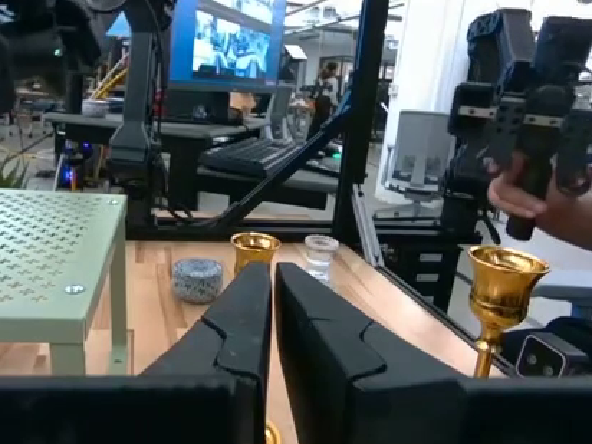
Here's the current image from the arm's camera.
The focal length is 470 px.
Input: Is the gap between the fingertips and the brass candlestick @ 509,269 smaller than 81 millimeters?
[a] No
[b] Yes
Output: [a] No
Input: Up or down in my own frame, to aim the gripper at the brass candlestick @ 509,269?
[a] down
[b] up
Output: [a] down
